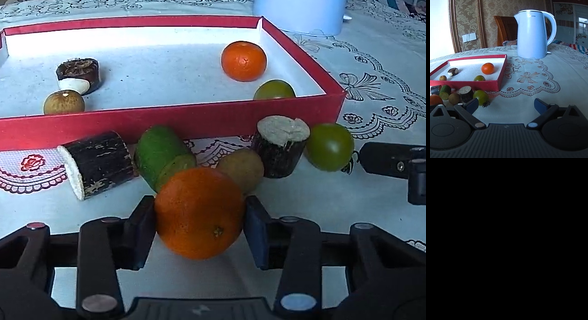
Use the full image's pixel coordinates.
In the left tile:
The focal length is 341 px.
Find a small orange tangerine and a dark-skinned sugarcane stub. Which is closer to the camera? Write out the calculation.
Small orange tangerine: pixel (243, 61), depth ≈ 30.6 cm
Dark-skinned sugarcane stub: pixel (97, 164), depth ≈ 18.0 cm
Depths: 18.0 < 30.6
Answer: dark-skinned sugarcane stub
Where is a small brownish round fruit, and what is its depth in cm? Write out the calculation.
Location: (242, 168)
Edge pixels: (227, 154), (259, 183)
Apparent span = √((259 - 227)² + (183 - 154)²) = 43 px
Physical span ≈ 2.6 cm
Distance = focal length · physical span / apparent span = 341 · 2.6 / 43 = 20.6 cm
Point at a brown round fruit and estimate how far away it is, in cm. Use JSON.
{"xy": [64, 102], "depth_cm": 22.9}
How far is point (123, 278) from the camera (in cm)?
14.7
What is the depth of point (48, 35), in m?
0.351
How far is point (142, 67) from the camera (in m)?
0.335
